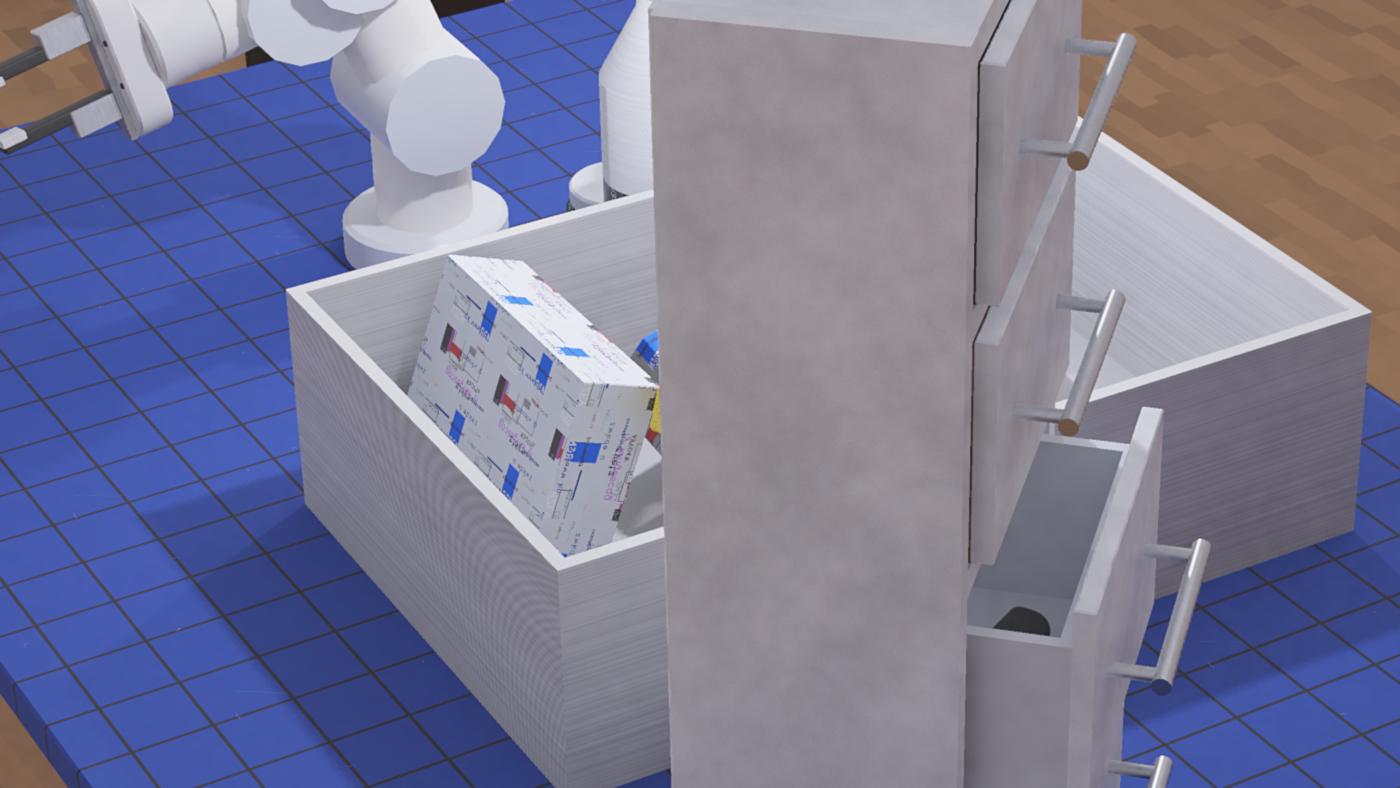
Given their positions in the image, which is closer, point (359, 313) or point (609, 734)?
point (609, 734)

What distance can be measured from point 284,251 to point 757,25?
1193mm

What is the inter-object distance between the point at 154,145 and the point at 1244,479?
1054 millimetres

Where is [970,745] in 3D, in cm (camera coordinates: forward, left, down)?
(191.3, -14.3, 18.5)

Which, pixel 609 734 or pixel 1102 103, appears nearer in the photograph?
pixel 1102 103

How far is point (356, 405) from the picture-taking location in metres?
2.37

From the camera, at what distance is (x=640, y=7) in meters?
2.53

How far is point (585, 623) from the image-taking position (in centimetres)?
216.0

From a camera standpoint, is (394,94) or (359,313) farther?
(394,94)

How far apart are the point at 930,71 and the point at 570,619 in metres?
0.57

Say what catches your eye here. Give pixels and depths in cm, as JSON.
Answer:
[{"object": "box", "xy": [534, 398], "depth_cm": 234.9}]

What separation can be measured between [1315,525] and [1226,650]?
0.15 m

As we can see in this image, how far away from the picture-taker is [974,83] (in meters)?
1.70

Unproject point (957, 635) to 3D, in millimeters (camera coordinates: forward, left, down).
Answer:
(1846, -131, 123)

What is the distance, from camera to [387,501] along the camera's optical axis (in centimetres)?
236.6

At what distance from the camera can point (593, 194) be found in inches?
106.49

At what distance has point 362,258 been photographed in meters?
2.79

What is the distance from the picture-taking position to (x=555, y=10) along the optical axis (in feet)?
10.57
